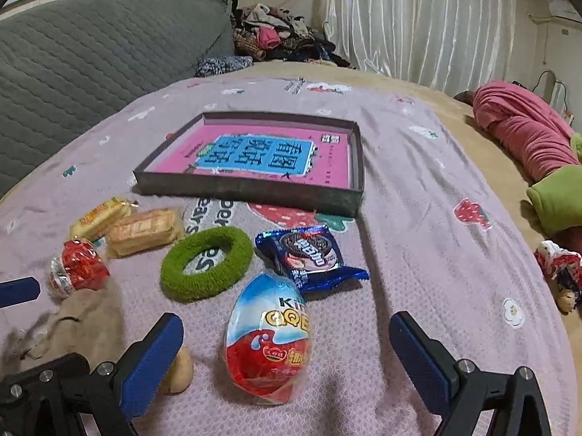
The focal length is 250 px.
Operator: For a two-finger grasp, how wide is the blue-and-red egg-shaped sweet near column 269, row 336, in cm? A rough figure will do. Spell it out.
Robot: Five centimetres
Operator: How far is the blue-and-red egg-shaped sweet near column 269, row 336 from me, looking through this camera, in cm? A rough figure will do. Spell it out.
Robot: Eleven centimetres
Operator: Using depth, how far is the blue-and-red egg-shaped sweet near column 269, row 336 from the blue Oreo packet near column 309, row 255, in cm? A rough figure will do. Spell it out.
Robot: Nine centimetres
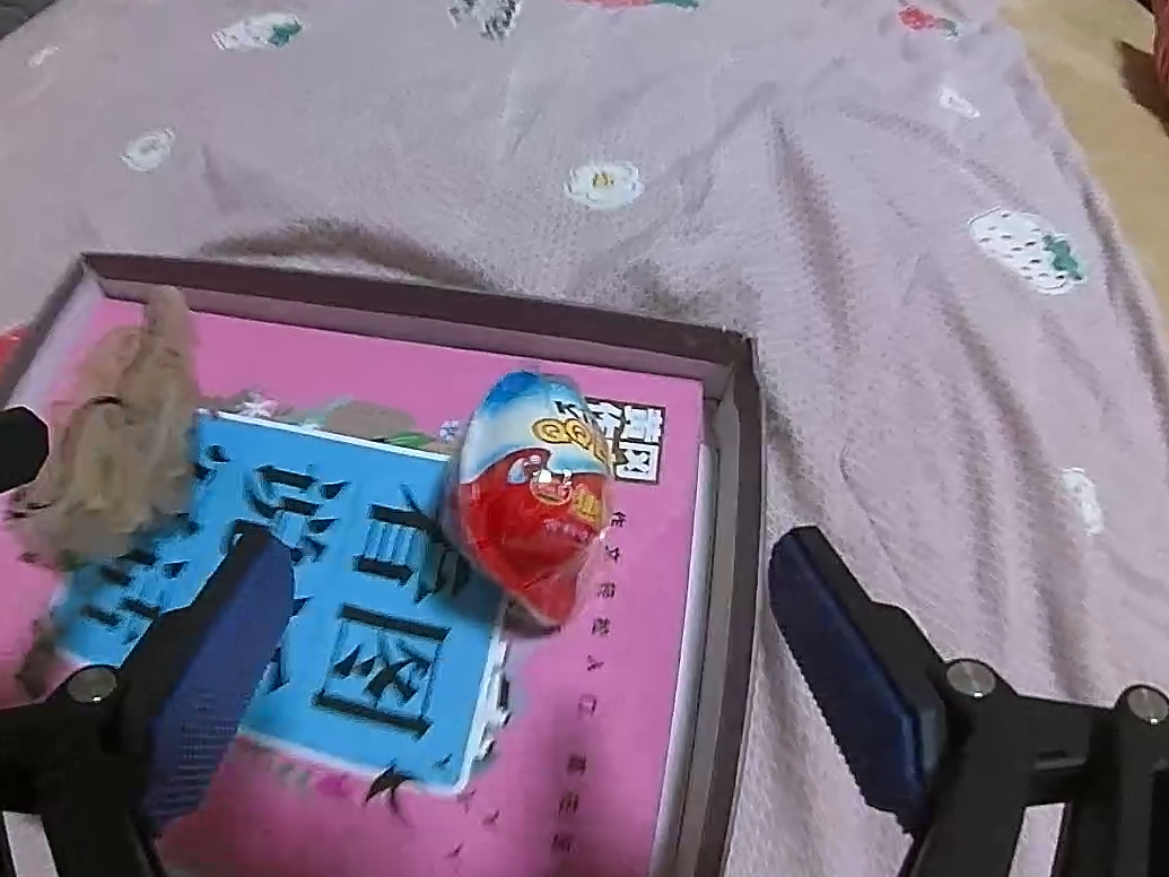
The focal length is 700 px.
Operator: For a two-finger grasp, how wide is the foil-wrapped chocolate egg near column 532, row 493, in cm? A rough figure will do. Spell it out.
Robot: Five centimetres
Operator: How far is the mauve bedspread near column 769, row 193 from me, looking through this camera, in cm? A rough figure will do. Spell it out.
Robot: Thirty-two centimetres
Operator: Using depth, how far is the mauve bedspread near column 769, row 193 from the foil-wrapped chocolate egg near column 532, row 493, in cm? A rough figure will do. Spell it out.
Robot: Twenty-one centimetres
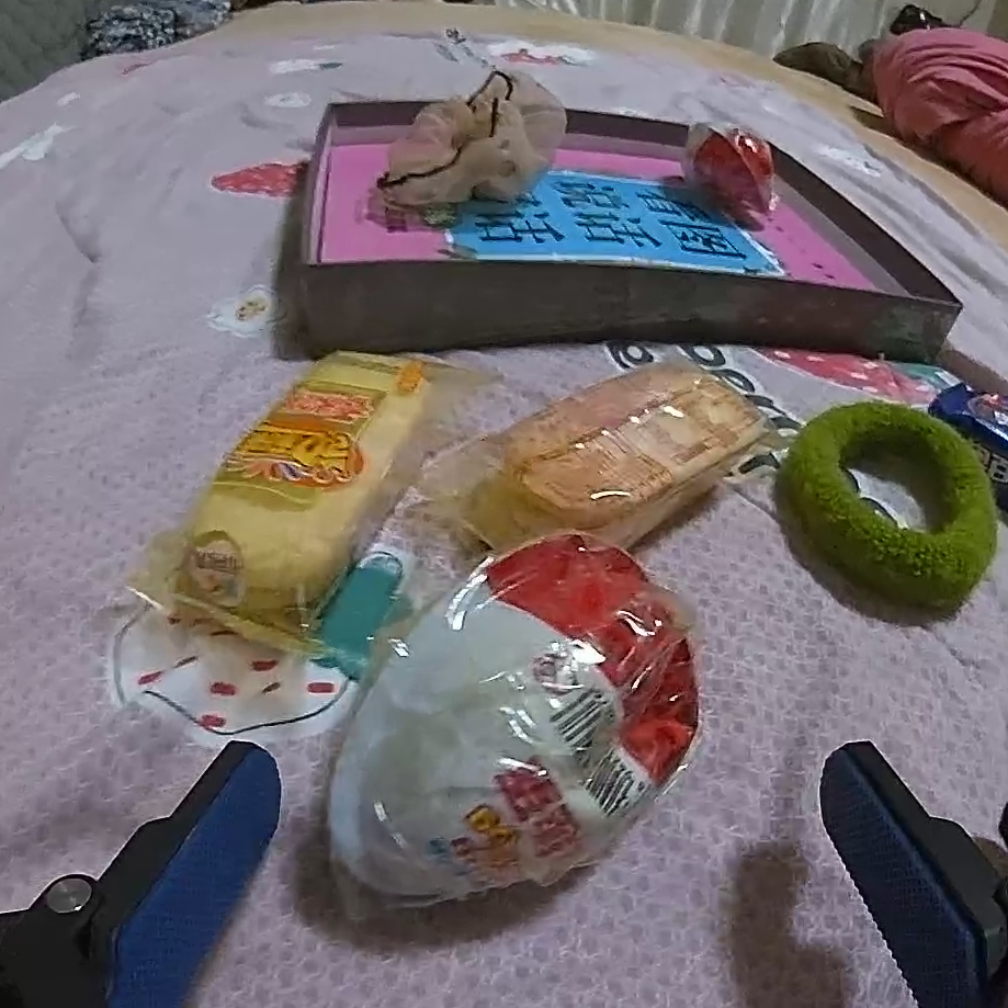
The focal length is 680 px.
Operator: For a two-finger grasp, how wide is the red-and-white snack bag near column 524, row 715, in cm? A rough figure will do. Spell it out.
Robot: Five centimetres
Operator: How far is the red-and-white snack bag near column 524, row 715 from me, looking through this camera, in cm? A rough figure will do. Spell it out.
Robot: Nine centimetres
